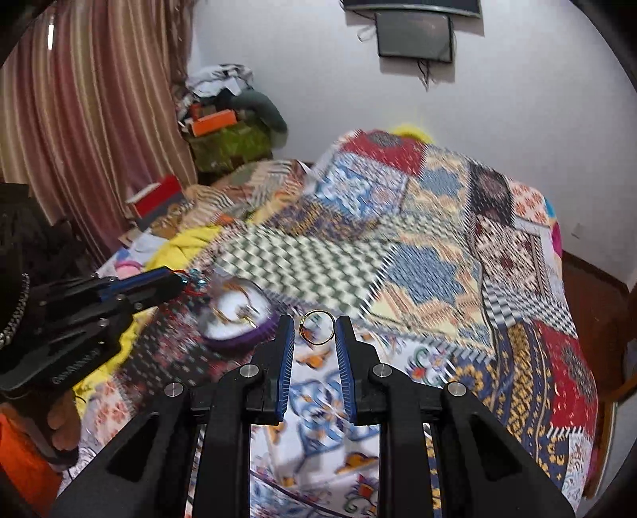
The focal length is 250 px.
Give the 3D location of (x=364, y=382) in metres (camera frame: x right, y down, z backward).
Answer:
(0.018, 0.039, -0.074)

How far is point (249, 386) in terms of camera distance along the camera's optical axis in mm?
72

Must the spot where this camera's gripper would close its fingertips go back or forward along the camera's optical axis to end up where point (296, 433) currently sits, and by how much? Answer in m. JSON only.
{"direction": "forward", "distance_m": 0.072}

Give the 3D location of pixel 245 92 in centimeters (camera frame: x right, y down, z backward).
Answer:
(-41.6, -108.8, -125.3)

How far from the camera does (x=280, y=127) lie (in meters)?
1.52

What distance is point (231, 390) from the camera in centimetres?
6.8

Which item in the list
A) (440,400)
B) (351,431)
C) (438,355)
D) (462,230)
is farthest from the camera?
(462,230)

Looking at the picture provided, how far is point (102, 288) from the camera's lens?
12.7 centimetres

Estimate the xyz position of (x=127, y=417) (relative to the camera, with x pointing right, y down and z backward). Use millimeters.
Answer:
(-240, 201, -206)

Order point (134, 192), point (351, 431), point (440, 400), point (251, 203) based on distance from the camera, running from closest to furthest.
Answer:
point (440, 400)
point (351, 431)
point (251, 203)
point (134, 192)

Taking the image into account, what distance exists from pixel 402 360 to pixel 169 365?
0.929 feet

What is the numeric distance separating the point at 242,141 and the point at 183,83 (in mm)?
890

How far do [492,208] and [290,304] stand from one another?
56.3 cm

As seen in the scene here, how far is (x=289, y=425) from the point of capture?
20.7 cm

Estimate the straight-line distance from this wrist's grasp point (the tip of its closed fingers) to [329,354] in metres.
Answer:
0.14

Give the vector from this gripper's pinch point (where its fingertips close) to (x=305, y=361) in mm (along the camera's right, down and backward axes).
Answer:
(-7, 73, -132)

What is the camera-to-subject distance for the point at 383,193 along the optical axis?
22.99 inches

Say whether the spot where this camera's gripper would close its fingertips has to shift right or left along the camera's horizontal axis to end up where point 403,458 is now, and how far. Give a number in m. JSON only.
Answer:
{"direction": "right", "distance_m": 0.021}

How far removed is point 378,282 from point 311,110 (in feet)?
4.89

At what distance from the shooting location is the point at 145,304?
0.415ft

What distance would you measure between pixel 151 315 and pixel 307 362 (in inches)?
11.60

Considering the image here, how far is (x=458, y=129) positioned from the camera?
40.06 inches

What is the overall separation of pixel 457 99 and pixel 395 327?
132.2 cm

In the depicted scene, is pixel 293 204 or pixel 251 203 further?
pixel 251 203

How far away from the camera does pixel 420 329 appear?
0.826 ft

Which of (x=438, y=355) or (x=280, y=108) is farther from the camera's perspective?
(x=280, y=108)

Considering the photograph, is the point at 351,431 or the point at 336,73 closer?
the point at 351,431
